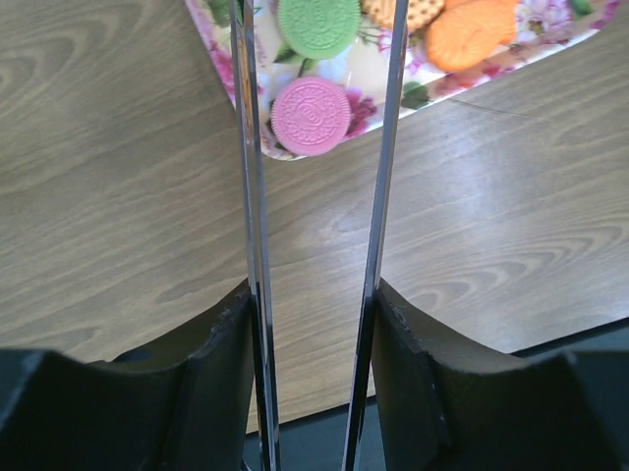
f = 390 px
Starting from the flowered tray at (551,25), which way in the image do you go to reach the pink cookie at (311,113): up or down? down
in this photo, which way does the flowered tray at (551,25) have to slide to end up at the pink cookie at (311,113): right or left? left
